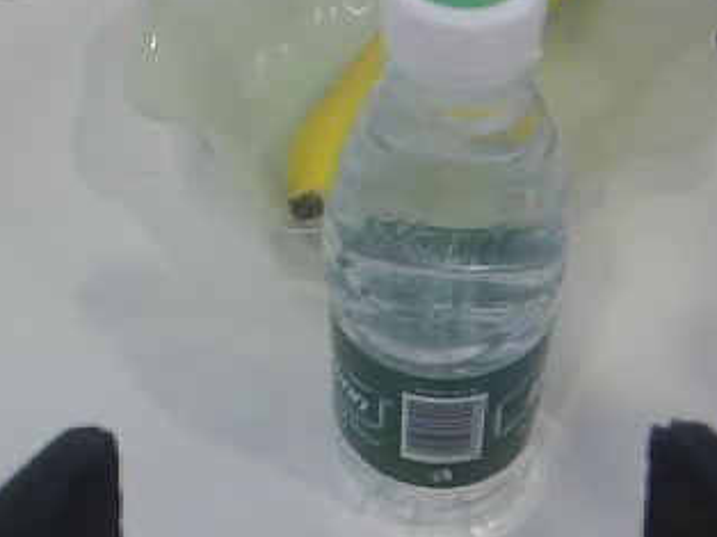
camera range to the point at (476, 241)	24 cm
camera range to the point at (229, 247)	40 cm
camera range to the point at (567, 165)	43 cm
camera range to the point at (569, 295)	39 cm
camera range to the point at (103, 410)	36 cm
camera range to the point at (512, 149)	24 cm
